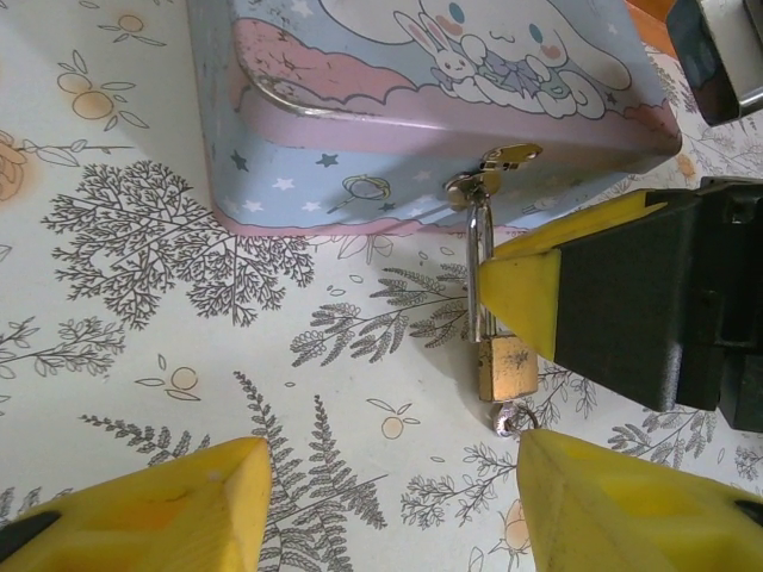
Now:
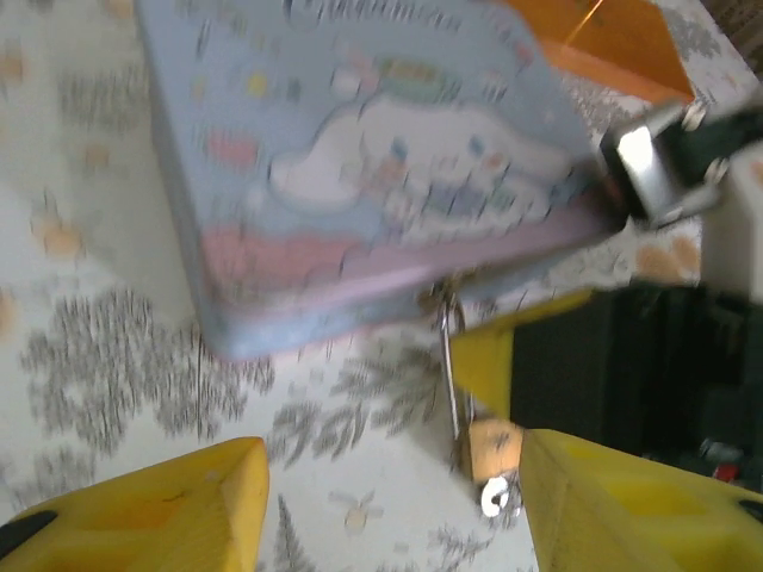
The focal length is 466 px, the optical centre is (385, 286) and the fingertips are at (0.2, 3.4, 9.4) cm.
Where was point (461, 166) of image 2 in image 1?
[518, 47]
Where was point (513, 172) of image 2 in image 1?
[570, 69]
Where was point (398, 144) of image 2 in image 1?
[455, 8]
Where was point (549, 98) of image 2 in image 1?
[613, 12]
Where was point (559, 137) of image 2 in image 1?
[619, 53]
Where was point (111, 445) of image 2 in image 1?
[141, 317]
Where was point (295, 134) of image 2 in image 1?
out of view
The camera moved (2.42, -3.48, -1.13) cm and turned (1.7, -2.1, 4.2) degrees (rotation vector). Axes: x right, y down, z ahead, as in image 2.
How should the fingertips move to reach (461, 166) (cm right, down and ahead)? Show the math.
Match in image 1: (518, 47)
Lens distortion: small
Without the rotation = (518, 47) rotated by (-1.7, 2.1, -4.2) degrees = (517, 52)
Disparity in y = 52 - 166 = -114 px
Pixels from centre = 52 - 286 = -234 px
Depth = (focal length · move down - pixels from centre · move ahead) / disparity = (466 · (-3.48) - (-234) · (-1.13)) / (-114) = (-1621.68 - 264.42) / (-114) = -1886.1 / (-114) = 16.5 cm
Right of the camera = (x - centre x) · depth / focal length = (461 - 385) · 16.5 / 466 = 2.7 cm
Down from the camera = (y - centre y) · depth / focal length = (166 - 286) · 16.5 / 466 = -4.2 cm
Offset = (right, down, depth) - fingertips = (2.7, -4.2, 16.5) - (0.2, 3.4, 9.4) = (2.5, -7.6, 7.1) cm
Between the fingers? no
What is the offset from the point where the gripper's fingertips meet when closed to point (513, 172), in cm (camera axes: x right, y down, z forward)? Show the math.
Match in image 1: (570, 69)
Lens distortion: small
Without the rotation = (570, 69) rotated by (-1.7, 2.1, -4.2) degrees = (571, 69)
Disparity in y = 69 - 172 = -103 px
Pixels from centre = 69 - 286 = -217 px
Depth = (focal length · move down - pixels from centre · move ahead) / disparity = (466 · (-3.48) - (-217) · (-1.13)) / (-103) = (-1621.68 - 245.21) / (-103) = -1866.89 / (-103) = 18.1 cm
Right of the camera = (x - centre x) · depth / focal length = (513 - 385) · 18.1 / 466 = 5.0 cm
Down from the camera = (y - centre y) · depth / focal length = (172 - 286) · 18.1 / 466 = -4.4 cm
Offset = (right, down, depth) - fingertips = (5.0, -4.4, 18.1) - (0.2, 3.4, 9.4) = (4.8, -7.8, 8.7) cm
Between the fingers? no
